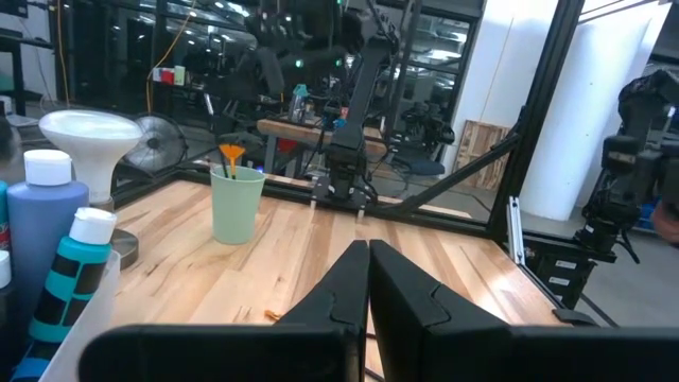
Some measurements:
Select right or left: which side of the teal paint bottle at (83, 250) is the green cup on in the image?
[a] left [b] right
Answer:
[b] right
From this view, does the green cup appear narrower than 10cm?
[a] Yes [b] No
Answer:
[a] Yes
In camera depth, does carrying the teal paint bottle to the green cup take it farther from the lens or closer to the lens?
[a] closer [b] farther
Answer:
[b] farther
